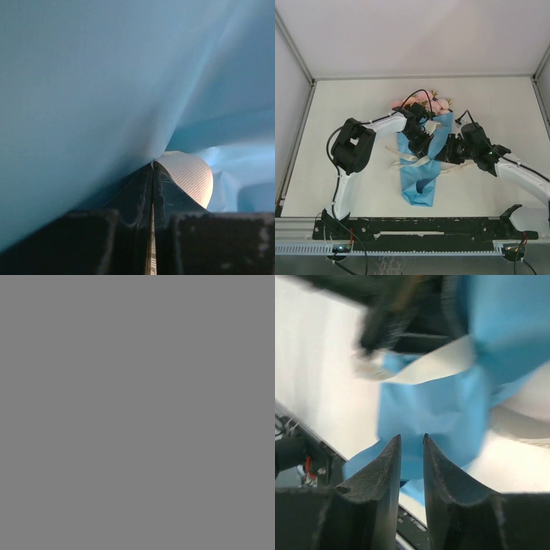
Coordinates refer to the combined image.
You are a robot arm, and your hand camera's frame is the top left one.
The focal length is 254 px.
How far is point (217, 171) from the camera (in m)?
0.19
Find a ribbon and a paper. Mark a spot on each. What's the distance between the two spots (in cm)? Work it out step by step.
Ribbon: at (191, 177), depth ≈ 13.6 cm
Paper: at (51, 80), depth ≈ 10.2 cm
Offset in the image plane ≈ 7.6 cm
Depth offset = 13.6 - 10.2 = 3.4 cm
Straight-line distance = √(offset in the image plane² + depth offset²) = √(7.6² + 3.4²) = 8.3 cm
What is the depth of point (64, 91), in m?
0.11
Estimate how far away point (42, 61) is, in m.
0.10
